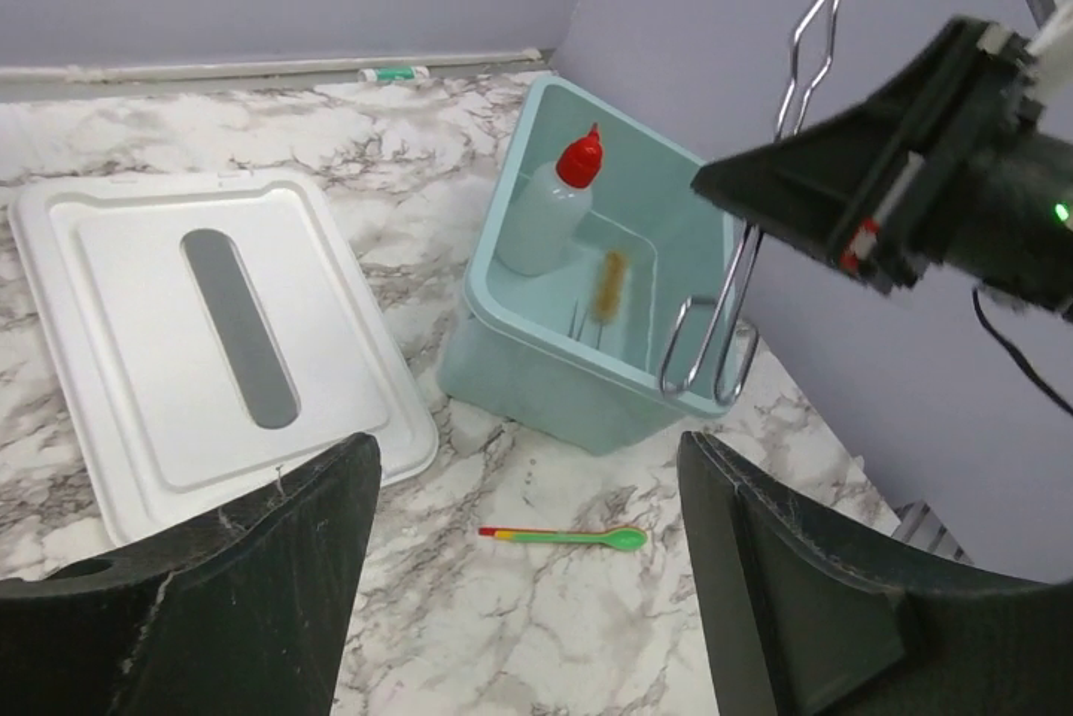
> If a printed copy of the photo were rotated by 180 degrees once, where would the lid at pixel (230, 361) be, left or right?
right
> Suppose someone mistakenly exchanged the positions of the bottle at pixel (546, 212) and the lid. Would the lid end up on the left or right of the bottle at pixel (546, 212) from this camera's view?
right
